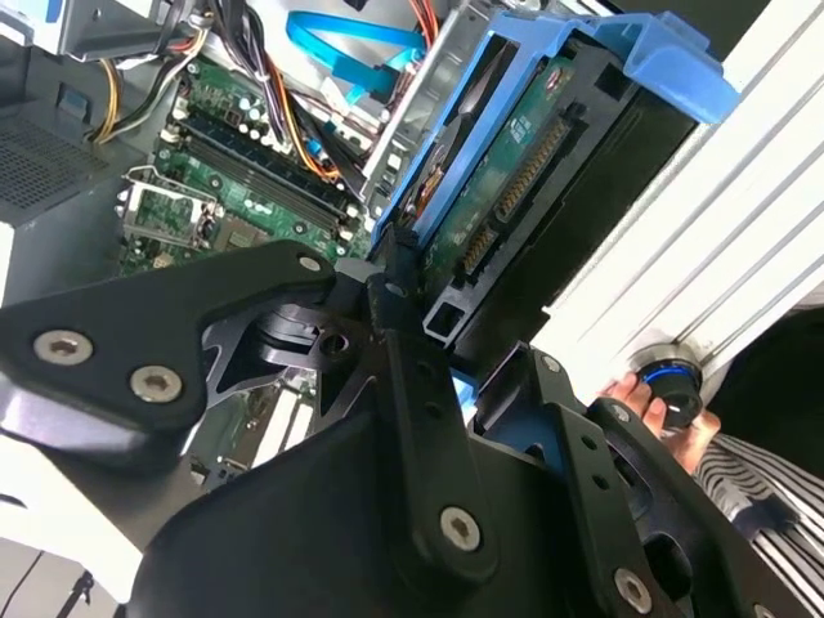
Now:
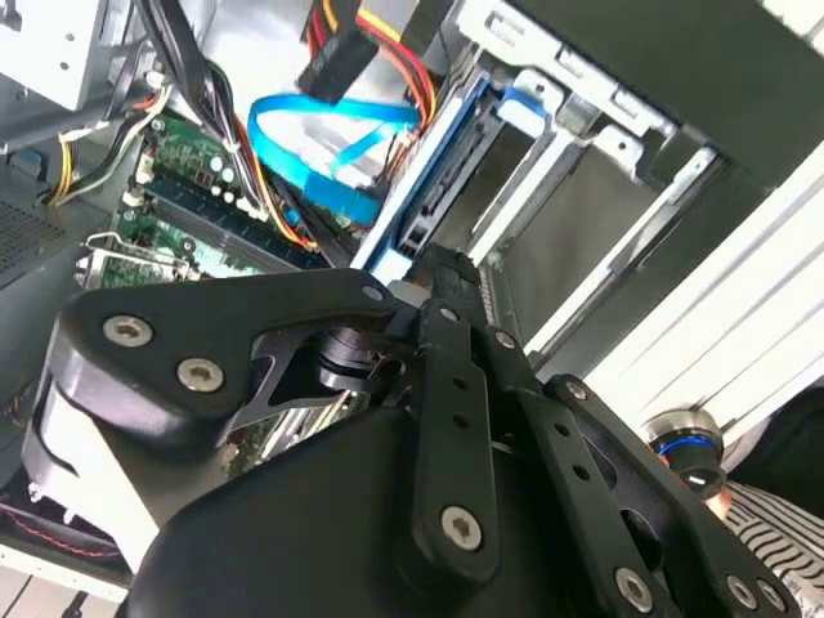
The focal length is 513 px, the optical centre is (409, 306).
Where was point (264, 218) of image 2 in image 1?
[287, 150]
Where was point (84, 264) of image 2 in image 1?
[124, 197]
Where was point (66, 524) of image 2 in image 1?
hidden
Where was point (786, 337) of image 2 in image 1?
[756, 273]
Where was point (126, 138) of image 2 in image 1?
[164, 82]
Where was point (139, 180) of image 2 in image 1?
[176, 117]
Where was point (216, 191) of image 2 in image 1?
[244, 129]
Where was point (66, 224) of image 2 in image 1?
[109, 159]
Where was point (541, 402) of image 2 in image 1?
on the gripper
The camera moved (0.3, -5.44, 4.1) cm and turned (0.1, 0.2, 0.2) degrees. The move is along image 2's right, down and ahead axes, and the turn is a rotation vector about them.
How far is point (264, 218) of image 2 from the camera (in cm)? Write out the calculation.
In image 1: (287, 150)
Lens distortion: small
Without the rotation = (287, 150) rotated by (-0.1, -0.2, -0.2) degrees = (285, 151)
Disparity in y = 151 − 218 = -67 px
Pixels from centre = 151 − 306 = -155 px
Depth = (focal length × move down − pixels from centre × move ahead) ÷ disparity = (513 × (-5.44) − (-155) × 4.1) ÷ (-67) = (-2790.72 − (-635.5)) ÷ (-67) = -2155.22 ÷ (-67) = 32.2 cm
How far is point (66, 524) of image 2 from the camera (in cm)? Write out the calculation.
In image 1: hidden, so can't triangulate
Estimated depth ≈ 31.8 cm
